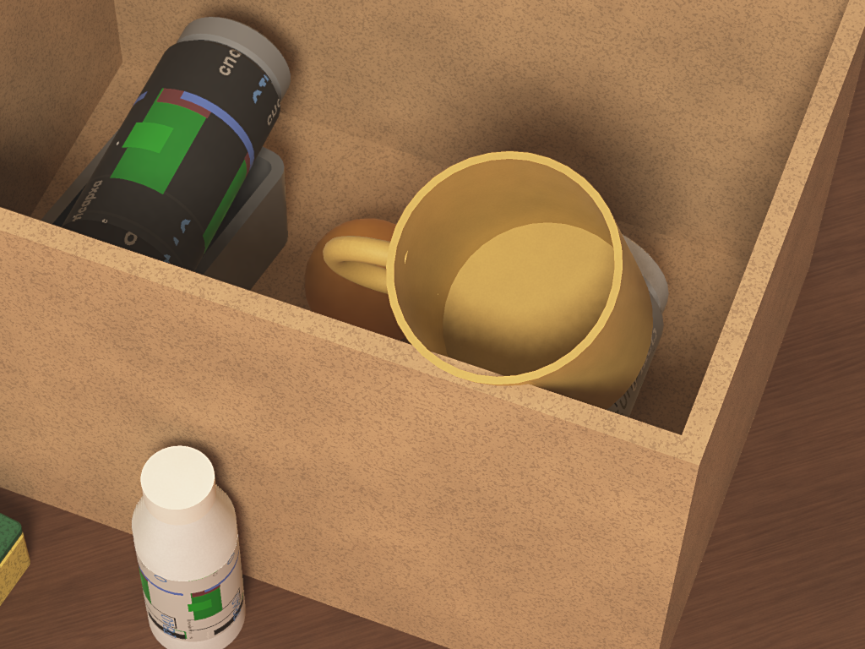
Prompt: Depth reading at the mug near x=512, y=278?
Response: It's about 0.984 m away.

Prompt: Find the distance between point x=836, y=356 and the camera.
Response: The camera is 1.155 m from point x=836, y=356.

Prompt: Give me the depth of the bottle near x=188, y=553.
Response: I'd say 0.986 m.

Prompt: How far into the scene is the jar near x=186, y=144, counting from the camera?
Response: Approximately 1.070 m.

